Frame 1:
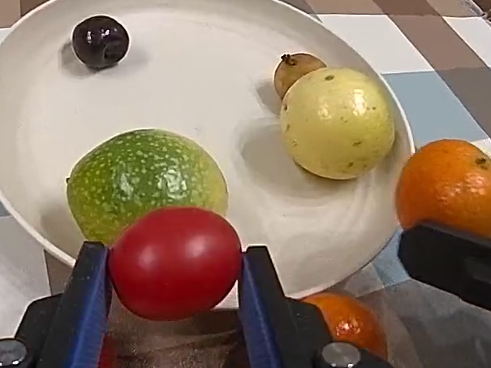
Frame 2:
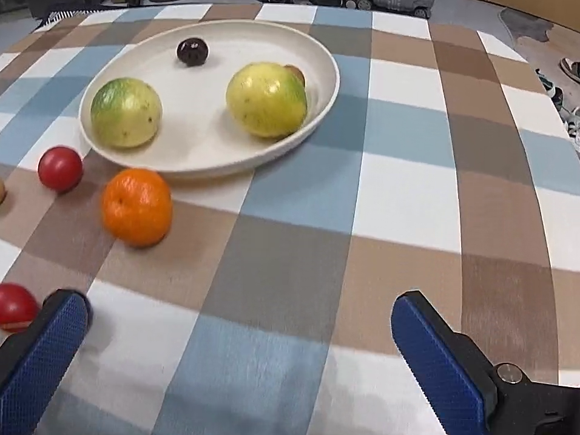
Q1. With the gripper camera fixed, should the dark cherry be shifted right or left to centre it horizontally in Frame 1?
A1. right

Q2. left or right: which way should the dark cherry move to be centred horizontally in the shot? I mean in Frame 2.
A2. right

